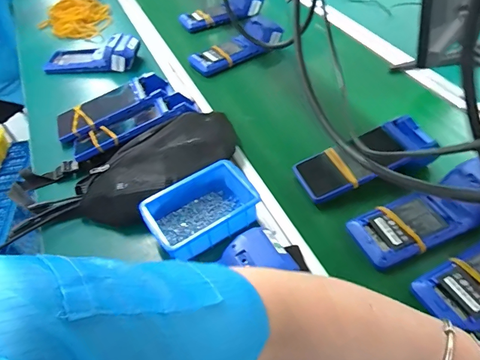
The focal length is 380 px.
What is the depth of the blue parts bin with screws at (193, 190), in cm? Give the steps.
Opposite edges: (154, 237), (250, 182)
Real size ≈ 15.7 cm
Apparent size = sqrt((250 - 154)^2 + (237 - 182)^2) = 111 px
Depth = focal length * real size / apparent size = 380 * 15.7 / 111 = 53.7 cm
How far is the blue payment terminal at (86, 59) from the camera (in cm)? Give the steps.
Opposite edges: (51, 55), (137, 53)
Real size ≈ 19.5 cm
Apparent size = sqrt((137 - 51)^2 + (55 - 53)^2) = 86 px
Depth = focal length * real size / apparent size = 380 * 19.5 / 86 = 86.2 cm
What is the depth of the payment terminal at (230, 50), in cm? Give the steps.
Opposite edges: (197, 72), (277, 24)
Real size ≈ 21.4 cm
Apparent size = sqrt((277 - 197)^2 + (72 - 24)^2) = 93 px
Depth = focal length * real size / apparent size = 380 * 21.4 / 93 = 87.4 cm
